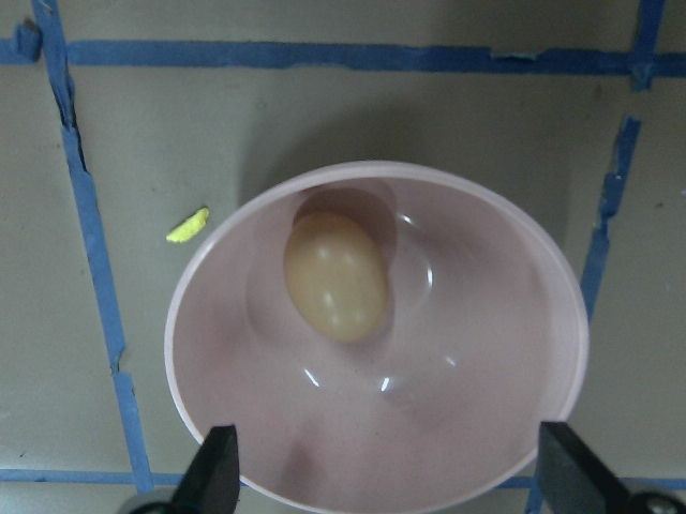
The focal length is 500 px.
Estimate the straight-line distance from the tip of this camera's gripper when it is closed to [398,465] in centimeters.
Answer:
5.9

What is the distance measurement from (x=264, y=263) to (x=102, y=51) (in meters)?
0.107

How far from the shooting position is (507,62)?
0.201 meters

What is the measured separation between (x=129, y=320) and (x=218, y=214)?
0.077 m

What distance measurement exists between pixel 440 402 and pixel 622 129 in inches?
5.60

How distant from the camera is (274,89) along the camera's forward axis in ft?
0.673

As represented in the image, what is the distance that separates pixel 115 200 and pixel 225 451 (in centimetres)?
14.2

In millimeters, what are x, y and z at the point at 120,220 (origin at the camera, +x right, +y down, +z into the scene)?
(-104, -18, 230)

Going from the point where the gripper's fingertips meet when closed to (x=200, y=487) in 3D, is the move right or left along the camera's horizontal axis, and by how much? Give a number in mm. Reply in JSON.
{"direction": "left", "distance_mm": 45}

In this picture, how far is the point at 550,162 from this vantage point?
0.717ft

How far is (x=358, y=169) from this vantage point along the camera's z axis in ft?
0.493

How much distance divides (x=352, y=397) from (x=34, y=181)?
0.174 meters

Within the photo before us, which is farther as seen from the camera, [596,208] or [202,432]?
[596,208]

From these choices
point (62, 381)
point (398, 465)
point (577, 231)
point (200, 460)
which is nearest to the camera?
point (200, 460)

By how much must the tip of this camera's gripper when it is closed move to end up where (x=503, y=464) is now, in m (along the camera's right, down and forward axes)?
(0.048, 0.022, 0.031)

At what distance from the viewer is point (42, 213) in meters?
0.228

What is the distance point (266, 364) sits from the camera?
22.4 cm

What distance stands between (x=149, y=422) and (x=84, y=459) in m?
0.052

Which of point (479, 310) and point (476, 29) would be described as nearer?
point (476, 29)

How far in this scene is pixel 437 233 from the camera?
0.718 ft

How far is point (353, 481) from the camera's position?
8.06 inches

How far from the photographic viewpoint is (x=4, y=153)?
0.216 meters

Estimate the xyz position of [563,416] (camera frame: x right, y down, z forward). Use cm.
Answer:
(7.9, 5.7, 18.0)

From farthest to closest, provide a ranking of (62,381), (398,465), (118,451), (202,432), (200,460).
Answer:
(118,451) → (62,381) → (398,465) → (202,432) → (200,460)

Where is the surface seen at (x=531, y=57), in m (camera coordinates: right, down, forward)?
(0.075, -0.082, 0.200)

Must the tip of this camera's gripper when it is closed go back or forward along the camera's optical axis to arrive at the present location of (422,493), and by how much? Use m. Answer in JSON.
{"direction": "forward", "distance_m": 0.039}
